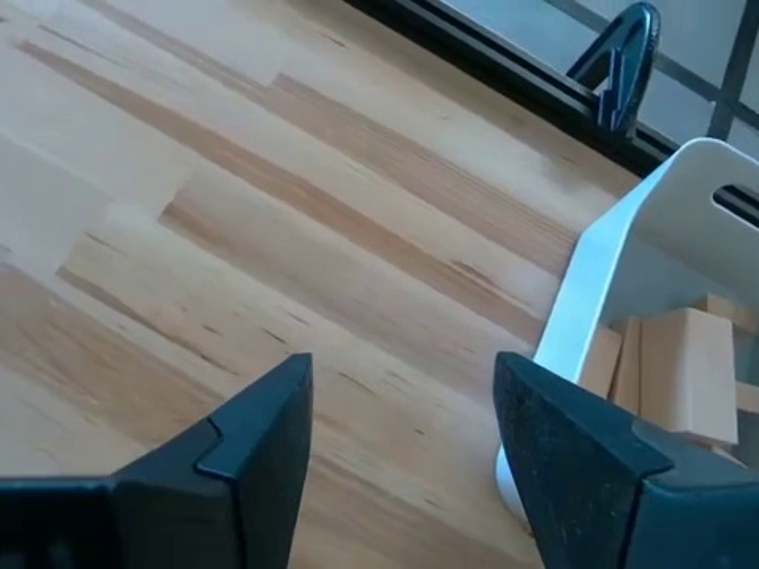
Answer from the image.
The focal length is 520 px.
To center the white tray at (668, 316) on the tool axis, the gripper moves 151 millimeters right and 55 millimeters down.
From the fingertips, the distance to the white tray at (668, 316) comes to 221 millimeters.
